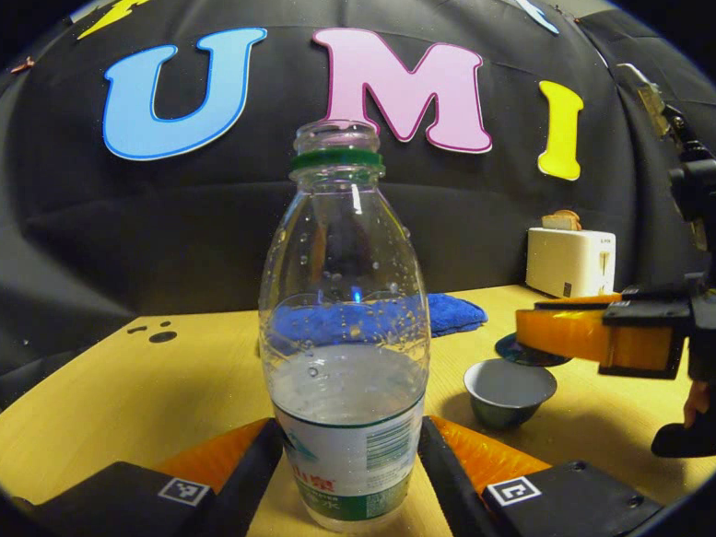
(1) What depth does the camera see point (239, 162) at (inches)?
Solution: 16.4in
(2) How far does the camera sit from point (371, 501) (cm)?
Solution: 9.0cm
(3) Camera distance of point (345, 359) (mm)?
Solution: 87mm
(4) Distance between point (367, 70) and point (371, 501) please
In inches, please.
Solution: 23.7in
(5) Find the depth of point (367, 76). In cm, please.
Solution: 41.1cm
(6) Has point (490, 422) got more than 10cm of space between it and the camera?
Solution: yes
